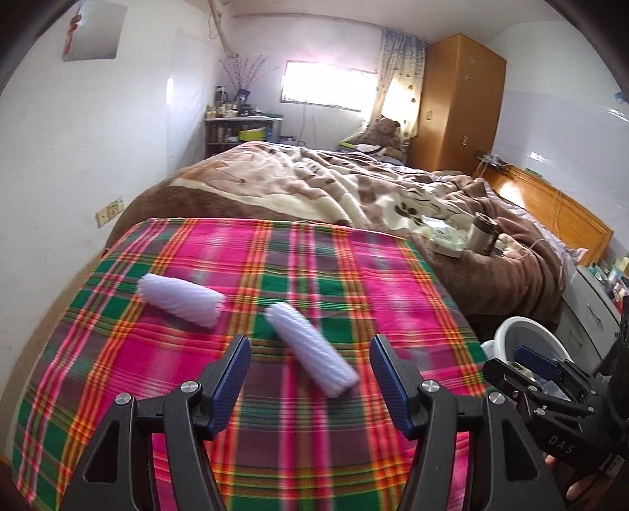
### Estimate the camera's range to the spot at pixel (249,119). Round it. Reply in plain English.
1.86 m, roughly.

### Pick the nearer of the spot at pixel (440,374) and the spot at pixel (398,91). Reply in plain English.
The spot at pixel (440,374).

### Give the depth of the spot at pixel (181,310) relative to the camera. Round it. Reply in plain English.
Close to 0.23 m.

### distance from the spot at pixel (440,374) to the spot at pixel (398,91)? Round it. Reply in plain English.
2.73 m or so.

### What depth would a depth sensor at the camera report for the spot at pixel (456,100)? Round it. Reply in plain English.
Estimated at 1.34 m.

